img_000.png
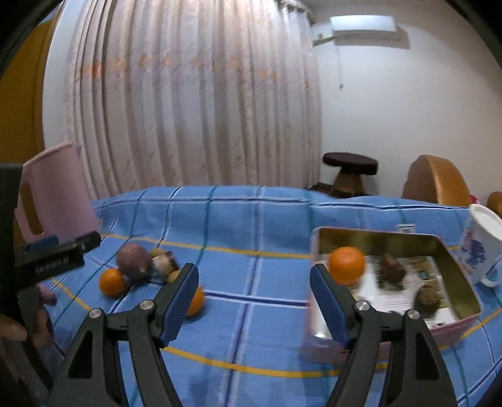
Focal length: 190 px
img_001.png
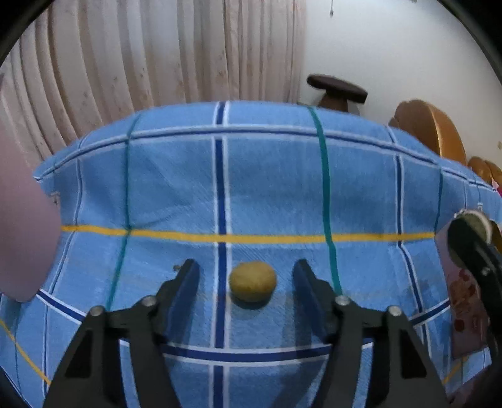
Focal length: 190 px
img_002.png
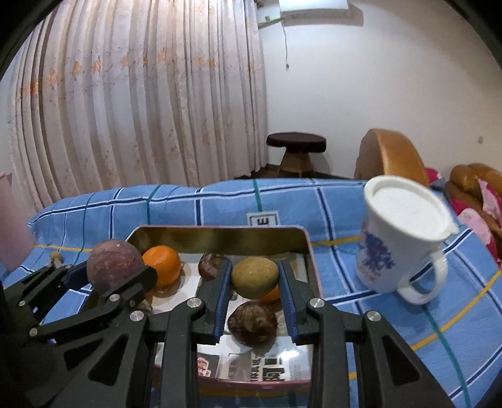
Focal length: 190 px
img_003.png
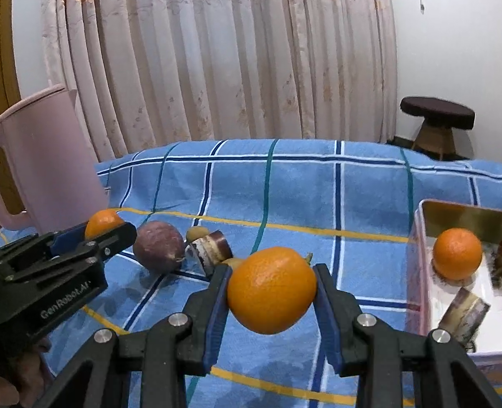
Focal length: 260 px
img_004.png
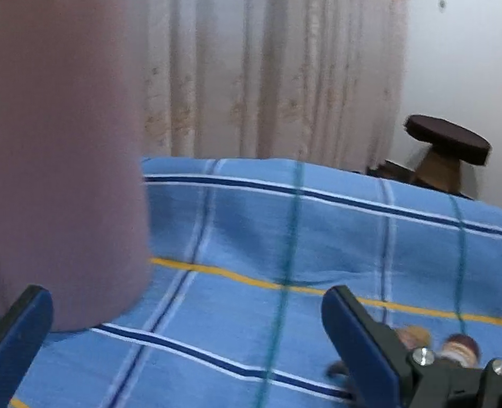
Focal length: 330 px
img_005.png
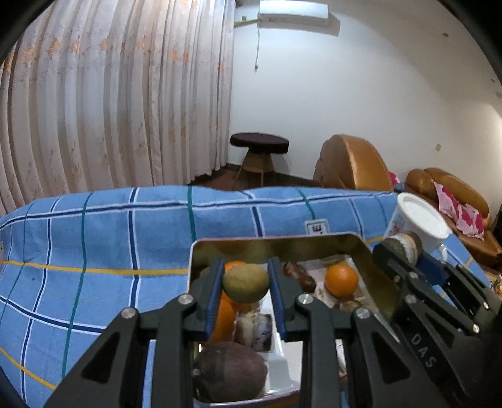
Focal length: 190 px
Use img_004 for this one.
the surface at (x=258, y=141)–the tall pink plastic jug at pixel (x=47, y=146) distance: 1.186 meters.
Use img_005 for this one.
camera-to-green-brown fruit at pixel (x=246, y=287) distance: 0.097 meters.
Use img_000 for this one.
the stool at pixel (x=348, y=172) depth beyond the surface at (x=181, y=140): 0.675 meters.
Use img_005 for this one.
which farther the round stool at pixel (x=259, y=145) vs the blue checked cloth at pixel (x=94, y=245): The round stool.
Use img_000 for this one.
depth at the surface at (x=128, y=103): 0.715 meters.
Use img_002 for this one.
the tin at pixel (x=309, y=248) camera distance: 0.167 meters.
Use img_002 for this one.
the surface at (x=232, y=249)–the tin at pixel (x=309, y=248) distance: 0.090 meters.
